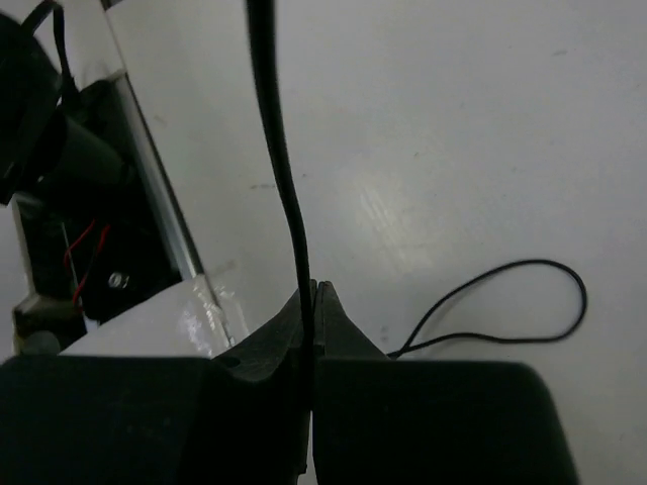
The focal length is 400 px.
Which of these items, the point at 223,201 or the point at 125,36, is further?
the point at 125,36

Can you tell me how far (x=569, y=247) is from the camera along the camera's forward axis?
21.7cm

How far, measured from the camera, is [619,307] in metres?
0.203

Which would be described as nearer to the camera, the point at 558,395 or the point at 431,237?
the point at 558,395

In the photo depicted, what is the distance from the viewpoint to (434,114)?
0.857ft

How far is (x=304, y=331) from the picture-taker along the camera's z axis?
95 millimetres

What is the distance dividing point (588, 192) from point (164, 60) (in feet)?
1.096

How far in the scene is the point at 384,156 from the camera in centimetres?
26.0

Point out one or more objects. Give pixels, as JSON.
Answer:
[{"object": "thin black cable", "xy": [267, 101]}]

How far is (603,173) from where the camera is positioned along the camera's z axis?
0.739 feet

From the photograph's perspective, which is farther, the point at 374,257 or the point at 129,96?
the point at 129,96

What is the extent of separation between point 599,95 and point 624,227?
0.086m

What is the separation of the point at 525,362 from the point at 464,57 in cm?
19.9

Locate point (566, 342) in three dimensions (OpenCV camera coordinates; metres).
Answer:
(0.121, 0.053, 0.204)

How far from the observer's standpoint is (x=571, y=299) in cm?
20.9

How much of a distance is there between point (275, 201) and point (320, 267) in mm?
57

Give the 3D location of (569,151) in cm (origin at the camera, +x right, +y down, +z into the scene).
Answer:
(14.1, -5.3, 23.3)

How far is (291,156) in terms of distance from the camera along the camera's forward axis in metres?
0.277
